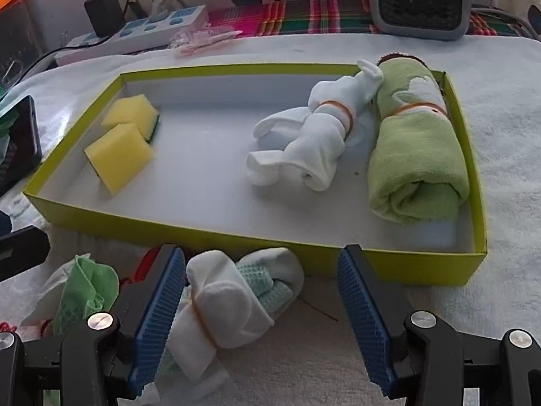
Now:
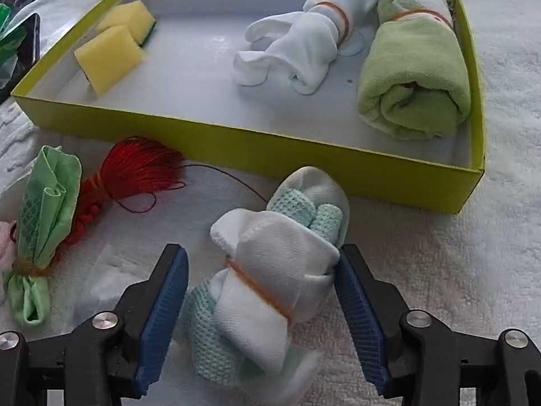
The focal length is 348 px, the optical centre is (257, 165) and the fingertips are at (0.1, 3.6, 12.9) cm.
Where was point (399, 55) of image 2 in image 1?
[407, 155]
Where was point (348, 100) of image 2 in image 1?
[358, 194]
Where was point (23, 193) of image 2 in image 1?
[59, 302]
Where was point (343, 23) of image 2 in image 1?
[348, 120]
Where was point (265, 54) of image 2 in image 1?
[282, 159]
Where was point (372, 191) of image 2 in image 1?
[387, 277]
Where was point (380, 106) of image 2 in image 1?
[390, 201]
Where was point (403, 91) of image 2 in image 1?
[411, 187]
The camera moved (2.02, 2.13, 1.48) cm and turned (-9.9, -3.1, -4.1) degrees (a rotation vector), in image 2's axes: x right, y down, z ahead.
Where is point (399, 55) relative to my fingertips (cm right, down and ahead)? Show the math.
Same point in image 1: (407, 155)
Lens distortion: too large to triangulate
Depth by eye ≈ 13.3 cm
Right of the camera ≈ 6.0 cm
Down from the camera ≈ -4.6 cm
Offset = (right, down, depth) - fingertips = (6.0, -4.6, 13.3) - (0.1, 3.6, 12.9) = (5.9, -8.2, 0.4) cm
Would closing now pinch that exact spot? no
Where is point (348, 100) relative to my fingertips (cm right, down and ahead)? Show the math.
Same point in image 1: (358, 194)
Lens distortion: small
Corrected for the turn = (358, 194) rotated by (9.9, 3.1, 4.1) degrees = (378, 142)
Parallax in y = 142 - 100 = 42 px
Pixels from centre = 142 - 165 = -23 px
Depth = (focal length * move down - pixels from centre * move ahead) / parallax = (348 * 2.13 - (-23) * 1.48) / 42 = (741.24 - (-34.04)) / 42 = 775.28 / 42 = 18.5 cm
Right of the camera ≈ 5.0 cm
Down from the camera ≈ -3.5 cm
Offset = (right, down, depth) - fingertips = (5.0, -3.5, 18.5) - (0.1, 3.6, 12.9) = (4.9, -7.1, 5.6) cm
Would closing now pinch that exact spot? no
